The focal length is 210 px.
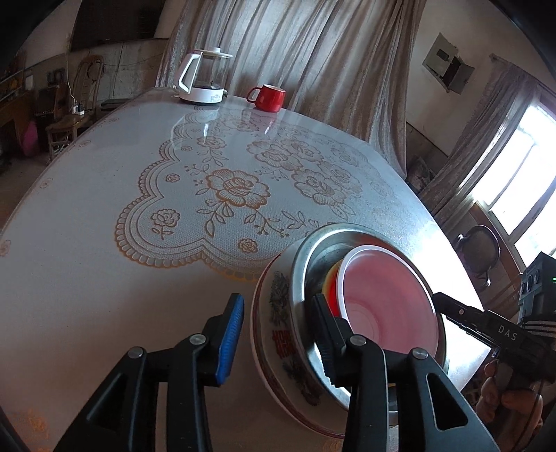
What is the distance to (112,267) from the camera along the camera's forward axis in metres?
0.152

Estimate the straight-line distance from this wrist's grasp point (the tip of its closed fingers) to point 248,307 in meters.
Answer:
0.062

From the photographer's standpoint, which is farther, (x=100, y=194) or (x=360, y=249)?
(x=100, y=194)

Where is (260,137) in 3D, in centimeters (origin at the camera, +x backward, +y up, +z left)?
(-44.0, 23.8, 3.5)

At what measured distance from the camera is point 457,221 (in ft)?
5.766

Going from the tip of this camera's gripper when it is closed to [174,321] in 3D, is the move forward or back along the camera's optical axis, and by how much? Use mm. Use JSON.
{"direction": "forward", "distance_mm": 19}

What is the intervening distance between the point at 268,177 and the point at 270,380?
0.292m

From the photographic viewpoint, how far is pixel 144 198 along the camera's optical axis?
0.216 meters

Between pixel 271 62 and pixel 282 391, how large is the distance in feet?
6.317

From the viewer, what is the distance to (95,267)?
0.144 meters

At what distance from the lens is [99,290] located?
0.443 feet

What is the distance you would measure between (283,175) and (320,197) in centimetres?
7.4

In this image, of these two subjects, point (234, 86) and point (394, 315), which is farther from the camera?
point (234, 86)

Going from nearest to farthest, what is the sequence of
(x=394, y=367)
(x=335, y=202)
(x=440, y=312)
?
(x=394, y=367) → (x=440, y=312) → (x=335, y=202)

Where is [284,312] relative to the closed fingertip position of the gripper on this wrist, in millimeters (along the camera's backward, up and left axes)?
(-20, -16, -6)

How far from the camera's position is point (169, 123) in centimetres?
36.2

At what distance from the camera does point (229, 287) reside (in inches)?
7.45

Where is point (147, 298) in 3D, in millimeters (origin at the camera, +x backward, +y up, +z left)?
(-152, -47, 108)

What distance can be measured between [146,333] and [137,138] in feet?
1.117

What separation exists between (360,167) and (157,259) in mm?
567

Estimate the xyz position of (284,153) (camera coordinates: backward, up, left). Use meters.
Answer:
(-0.423, 0.188, -0.017)

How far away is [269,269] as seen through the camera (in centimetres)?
16.5

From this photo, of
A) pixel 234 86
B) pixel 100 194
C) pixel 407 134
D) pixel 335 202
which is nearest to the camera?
pixel 100 194

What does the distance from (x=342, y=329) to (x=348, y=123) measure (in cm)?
190.8

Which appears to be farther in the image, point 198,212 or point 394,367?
point 198,212

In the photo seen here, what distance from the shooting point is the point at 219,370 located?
2.59 inches

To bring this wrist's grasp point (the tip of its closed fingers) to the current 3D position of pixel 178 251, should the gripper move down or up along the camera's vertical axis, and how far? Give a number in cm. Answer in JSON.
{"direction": "up", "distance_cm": 2.6}
